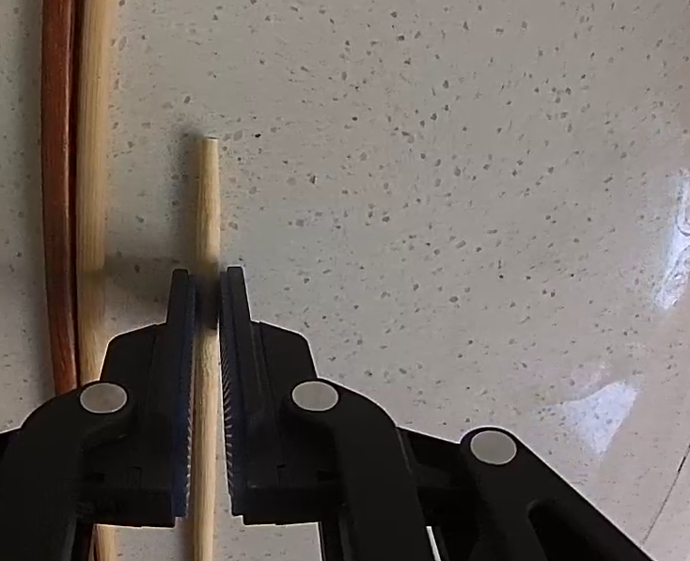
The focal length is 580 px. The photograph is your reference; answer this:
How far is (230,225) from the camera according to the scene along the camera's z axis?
0.128 meters

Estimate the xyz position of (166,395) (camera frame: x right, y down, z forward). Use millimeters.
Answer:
(-26, 19, 86)

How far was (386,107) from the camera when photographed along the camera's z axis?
0.411 feet

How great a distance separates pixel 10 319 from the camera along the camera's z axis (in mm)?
129

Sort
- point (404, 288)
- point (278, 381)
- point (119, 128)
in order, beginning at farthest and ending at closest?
point (404, 288) > point (119, 128) > point (278, 381)

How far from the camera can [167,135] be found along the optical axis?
0.120m

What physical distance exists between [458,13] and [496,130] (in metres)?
0.029

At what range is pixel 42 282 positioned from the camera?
12.7cm

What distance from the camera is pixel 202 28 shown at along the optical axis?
0.113 m

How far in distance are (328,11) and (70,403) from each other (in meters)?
0.095

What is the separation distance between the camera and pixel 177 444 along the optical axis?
0.078 metres

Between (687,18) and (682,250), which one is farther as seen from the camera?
(682,250)

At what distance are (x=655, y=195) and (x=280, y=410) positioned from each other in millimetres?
120

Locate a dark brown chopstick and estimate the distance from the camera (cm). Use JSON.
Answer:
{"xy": [62, 154], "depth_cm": 11.2}

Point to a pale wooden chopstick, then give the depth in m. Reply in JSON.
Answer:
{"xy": [205, 210], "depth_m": 0.125}

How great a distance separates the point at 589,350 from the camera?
157 mm

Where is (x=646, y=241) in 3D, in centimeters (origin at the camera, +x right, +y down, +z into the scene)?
(8.7, -0.6, 14.9)

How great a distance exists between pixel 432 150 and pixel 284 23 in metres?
0.045

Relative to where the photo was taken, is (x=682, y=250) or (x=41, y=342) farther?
(x=682, y=250)
